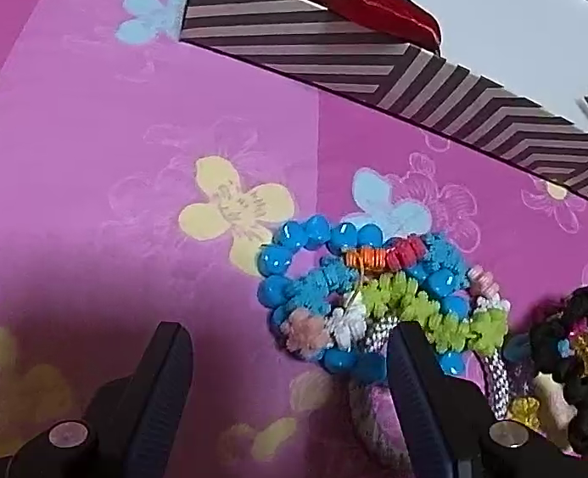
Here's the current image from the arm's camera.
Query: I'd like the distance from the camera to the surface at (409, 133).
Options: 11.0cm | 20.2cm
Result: 20.2cm
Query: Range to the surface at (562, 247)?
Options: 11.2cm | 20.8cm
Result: 20.8cm
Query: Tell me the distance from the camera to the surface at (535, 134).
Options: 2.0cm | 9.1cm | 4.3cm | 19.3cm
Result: 19.3cm
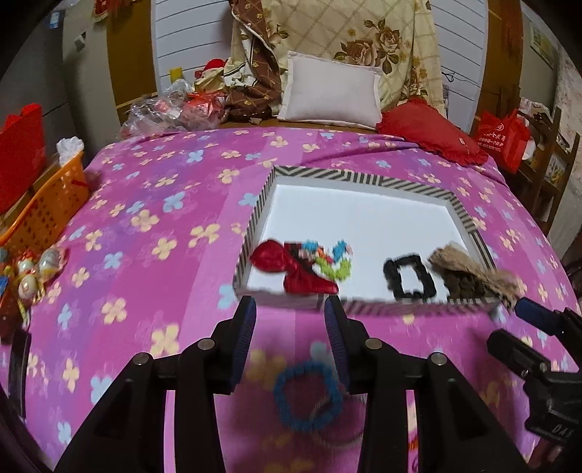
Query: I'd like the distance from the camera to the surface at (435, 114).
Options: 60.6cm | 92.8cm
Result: 60.6cm
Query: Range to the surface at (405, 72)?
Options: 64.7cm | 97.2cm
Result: 64.7cm
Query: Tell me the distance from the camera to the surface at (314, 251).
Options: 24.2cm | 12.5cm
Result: 24.2cm
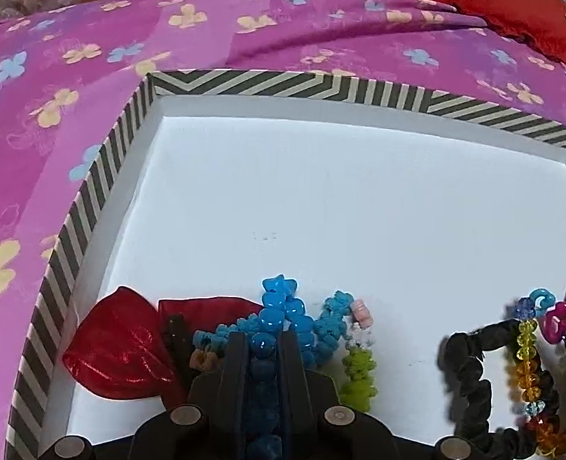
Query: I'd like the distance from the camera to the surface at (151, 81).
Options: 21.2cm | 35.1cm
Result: 21.2cm
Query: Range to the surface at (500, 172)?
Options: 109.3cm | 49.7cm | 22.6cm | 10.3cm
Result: 22.6cm
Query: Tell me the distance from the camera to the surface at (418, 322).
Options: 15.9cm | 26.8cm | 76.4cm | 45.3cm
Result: 15.9cm
